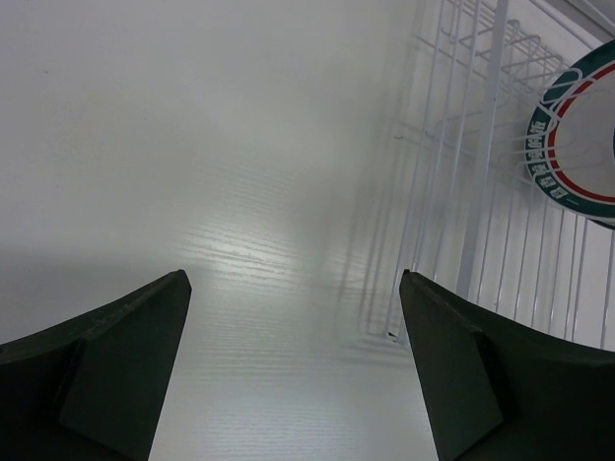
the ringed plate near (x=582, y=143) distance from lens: 15.9 inches
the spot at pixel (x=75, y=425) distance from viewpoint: 3.1 inches
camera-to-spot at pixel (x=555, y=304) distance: 18.5 inches
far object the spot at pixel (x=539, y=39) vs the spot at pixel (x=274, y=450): the spot at pixel (x=539, y=39)
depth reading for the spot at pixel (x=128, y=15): 10.8 inches
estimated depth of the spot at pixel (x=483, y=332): 3.3 inches
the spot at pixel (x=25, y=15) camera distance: 9.7 inches
